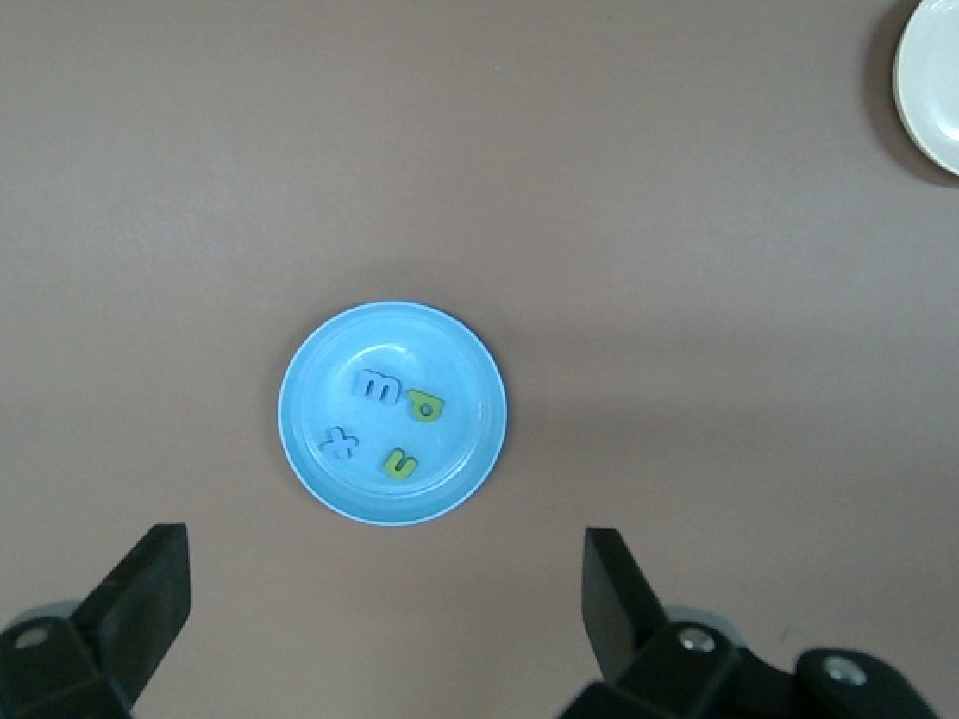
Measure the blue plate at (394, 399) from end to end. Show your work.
True size: about 20.0 cm
Edges: (278, 413), (506, 413)
Size in the image = 506 - 278 = 228 px
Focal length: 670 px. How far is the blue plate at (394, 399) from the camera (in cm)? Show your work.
Depth = focal length * true size / size in the image = 670 * 20.0 / 228 = 58.8 cm
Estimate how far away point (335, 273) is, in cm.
60.1
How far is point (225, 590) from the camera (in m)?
0.615
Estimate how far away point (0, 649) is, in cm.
10.3
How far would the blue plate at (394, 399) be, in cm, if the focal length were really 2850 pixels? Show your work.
Depth = focal length * true size / size in the image = 2850 * 20.0 / 228 = 250.0 cm
